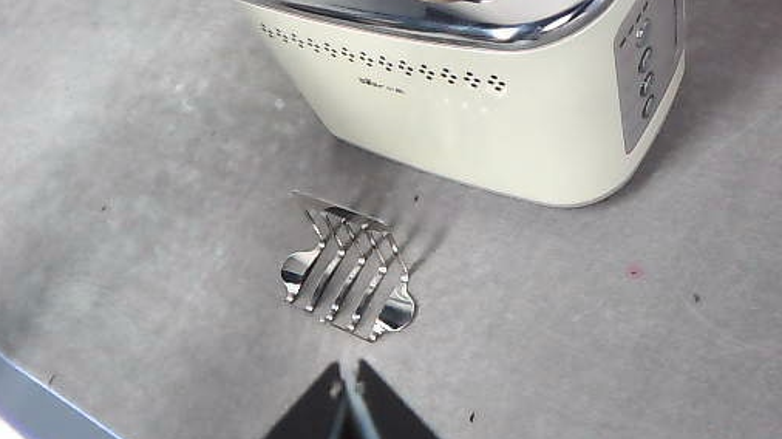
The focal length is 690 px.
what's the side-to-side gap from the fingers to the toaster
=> Right: 86 millimeters.
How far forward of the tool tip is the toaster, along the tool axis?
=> 244 millimeters.
